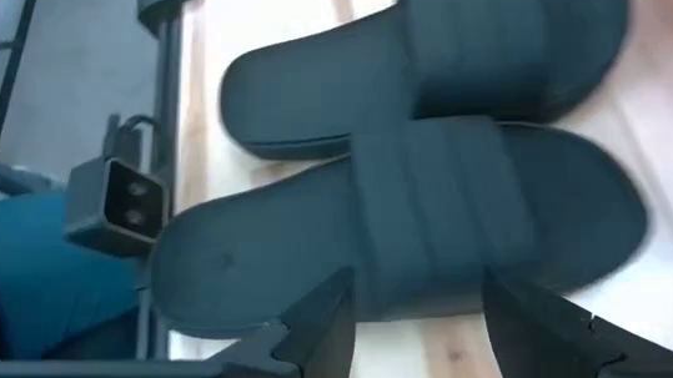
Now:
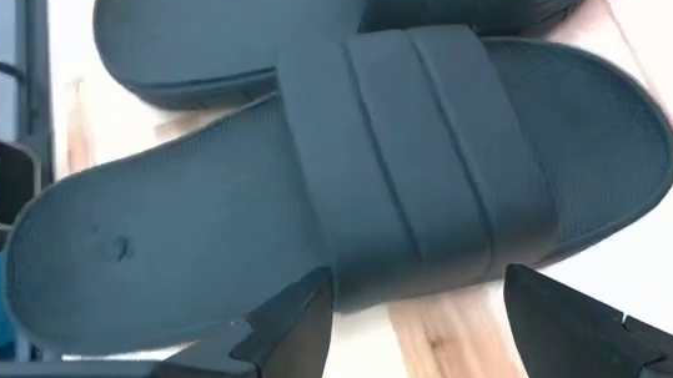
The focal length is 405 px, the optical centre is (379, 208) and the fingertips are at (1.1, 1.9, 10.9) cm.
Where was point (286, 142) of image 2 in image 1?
[351, 191]
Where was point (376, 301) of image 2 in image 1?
[411, 318]
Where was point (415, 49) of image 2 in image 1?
[448, 134]
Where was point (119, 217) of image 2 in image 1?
[227, 238]
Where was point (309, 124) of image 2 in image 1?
[372, 184]
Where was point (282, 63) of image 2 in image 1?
[356, 137]
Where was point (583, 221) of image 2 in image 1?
[569, 270]
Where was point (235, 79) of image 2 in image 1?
[318, 141]
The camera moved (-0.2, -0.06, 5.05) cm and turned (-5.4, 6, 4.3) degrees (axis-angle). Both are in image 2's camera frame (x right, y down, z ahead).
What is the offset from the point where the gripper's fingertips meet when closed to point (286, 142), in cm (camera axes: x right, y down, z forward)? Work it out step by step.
In image 1: (351, 191)
Lens distortion: small
Corrected for the turn = (351, 191) rotated by (5.4, -6, -4.3) degrees = (305, 156)
Shift in x = 305 - 286 = 19 px
Pixels from centre = 305 - 379 = -74 px
Depth = (focal length * move right - pixels from centre * move ahead) / shift = (405 * (-0.2) - (-74) * 5.05) / 19 = (-81 - (-373.7)) / 19 = 292.7 / 19 = 15.4 cm
Right of the camera = (x - centre x) * depth / focal length = (286 - 379) * 15.4 / 405 = -3.5 cm
Down from the camera = (y - centre y) * depth / focal length = (142 - 208) * 15.4 / 405 = -2.5 cm
From the fingertips = (right, down, depth) - fingertips = (-3.5, -2.5, 15.4) - (1.1, 1.9, 10.9) = (-4.6, -4.4, 4.5) cm
Between the fingers? no
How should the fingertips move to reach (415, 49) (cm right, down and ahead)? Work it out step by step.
In image 1: (448, 134)
Lens distortion: small
Corrected for the turn = (448, 134) rotated by (5.4, -6, -4.3) degrees = (399, 91)
Shift in y = 91 - 49 = 42 px
Pixels from centre = 91 - 208 = -117 px
Depth = (focal length * move down - pixels from centre * move ahead) / shift = (405 * (-0.06) - (-117) * 5.05) / 42 = (-24.3 - (-590.85)) / 42 = 566.55 / 42 = 13.5 cm
Right of the camera = (x - centre x) * depth / focal length = (415 - 379) * 13.5 / 405 = 1.2 cm
Down from the camera = (y - centre y) * depth / focal length = (49 - 208) * 13.5 / 405 = -5.3 cm
From the fingertips = (right, down, depth) - fingertips = (1.2, -5.3, 13.5) - (1.1, 1.9, 10.9) = (0.1, -7.2, 2.6) cm
Between the fingers? no
